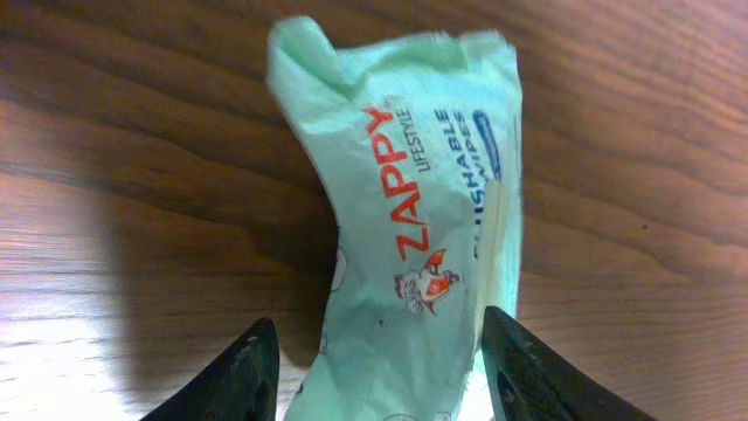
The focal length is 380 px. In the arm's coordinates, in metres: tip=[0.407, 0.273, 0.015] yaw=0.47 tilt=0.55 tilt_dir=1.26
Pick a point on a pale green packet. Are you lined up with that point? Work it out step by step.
Pale green packet: pixel (401, 105)
Spot straight below the gripper: (365, 343)
Offset right in the image ≈ 0.012 m
Offset up in the image ≈ 0.063 m
Image right, in the arm's axes = (cos(yaw), sin(yaw)) = (cos(0.47), sin(0.47)) = (0.892, 0.453)
Image up, in the arm's axes = (-sin(yaw), cos(yaw)) = (-0.453, 0.892)
Move = offset right × image right + offset up × image up = 0.012 × (0.892, 0.453) + 0.063 × (-0.453, 0.892) = (-0.018, 0.062) m
Goal = tip + move = (0.407, 0.273) + (-0.018, 0.062) = (0.389, 0.335) m
Length of the move = √((-0.018)² + 0.062²) = 0.065 m
Lined up (within 0.02 m)? 0.065 ≥ 0.02, so no
